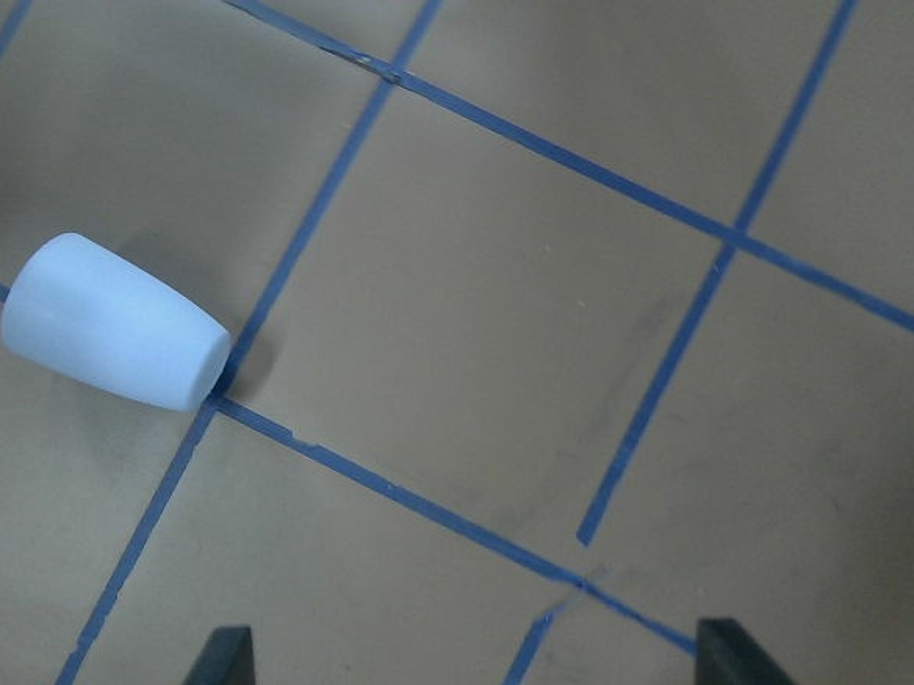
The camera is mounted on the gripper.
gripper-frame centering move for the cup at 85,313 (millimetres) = 201 left, 68 up
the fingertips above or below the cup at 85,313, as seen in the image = below
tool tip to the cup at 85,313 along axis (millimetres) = 255
